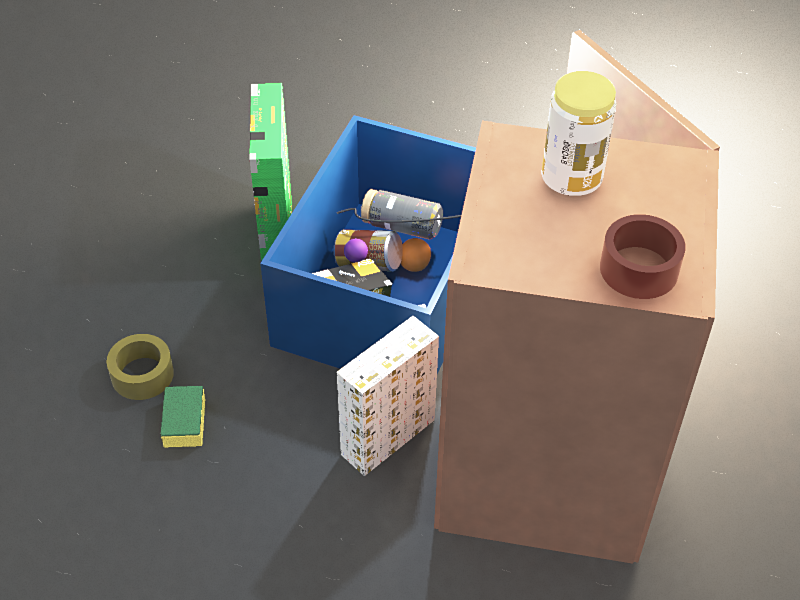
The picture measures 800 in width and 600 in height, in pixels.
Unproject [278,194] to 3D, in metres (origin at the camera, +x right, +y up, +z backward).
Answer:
(-0.211, 0.184, -2.144)

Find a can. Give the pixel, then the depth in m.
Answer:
(377, 247), 2.226 m

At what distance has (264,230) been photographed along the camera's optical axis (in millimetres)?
2209

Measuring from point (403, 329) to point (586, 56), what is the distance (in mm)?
502

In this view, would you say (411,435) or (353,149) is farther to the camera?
(353,149)

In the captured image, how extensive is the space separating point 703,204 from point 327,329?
74.1cm

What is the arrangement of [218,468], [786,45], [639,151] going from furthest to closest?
[786,45], [218,468], [639,151]

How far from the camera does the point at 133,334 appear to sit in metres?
2.219

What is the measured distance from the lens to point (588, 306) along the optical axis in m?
1.496

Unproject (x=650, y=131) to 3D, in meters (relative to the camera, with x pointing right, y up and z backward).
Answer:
(0.361, 0.243, -1.774)

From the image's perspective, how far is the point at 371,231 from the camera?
7.403 ft

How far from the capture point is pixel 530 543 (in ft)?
6.356

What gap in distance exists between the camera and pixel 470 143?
2.559 meters

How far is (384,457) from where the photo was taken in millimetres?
2041

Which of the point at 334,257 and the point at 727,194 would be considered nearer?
the point at 334,257

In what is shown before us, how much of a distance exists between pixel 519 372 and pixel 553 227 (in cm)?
19.7

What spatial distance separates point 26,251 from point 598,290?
1.279m

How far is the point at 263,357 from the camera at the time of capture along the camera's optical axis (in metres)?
2.187
